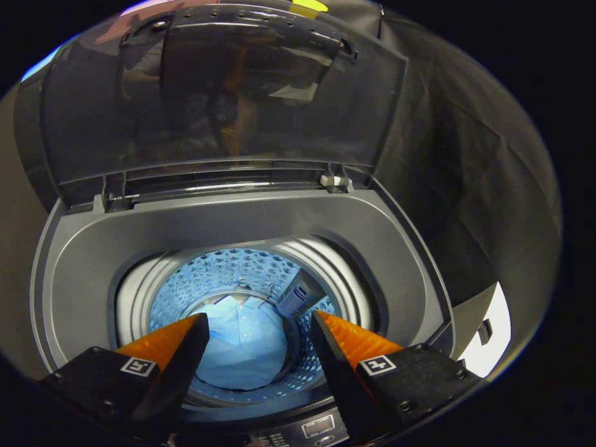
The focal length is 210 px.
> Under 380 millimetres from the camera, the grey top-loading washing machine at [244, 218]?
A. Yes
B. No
A
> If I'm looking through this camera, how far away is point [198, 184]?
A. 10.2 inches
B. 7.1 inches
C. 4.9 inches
B
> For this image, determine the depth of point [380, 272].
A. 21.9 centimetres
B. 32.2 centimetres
A
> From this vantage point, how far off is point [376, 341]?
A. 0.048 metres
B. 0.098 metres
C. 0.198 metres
B
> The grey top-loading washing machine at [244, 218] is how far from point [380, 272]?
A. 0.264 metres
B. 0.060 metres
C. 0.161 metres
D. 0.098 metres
C
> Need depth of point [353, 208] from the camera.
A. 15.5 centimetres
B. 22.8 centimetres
B
